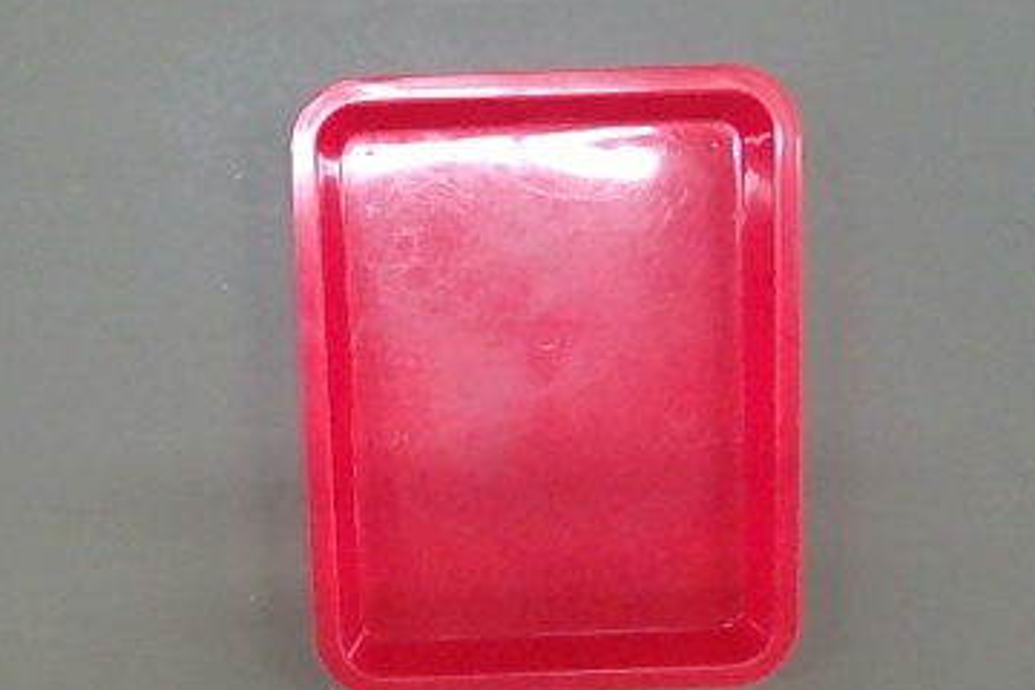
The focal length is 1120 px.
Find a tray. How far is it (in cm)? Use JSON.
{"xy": [553, 257], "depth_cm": 60.9}
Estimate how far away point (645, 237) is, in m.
0.608
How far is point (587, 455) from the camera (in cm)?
62.2
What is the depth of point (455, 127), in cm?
59.7
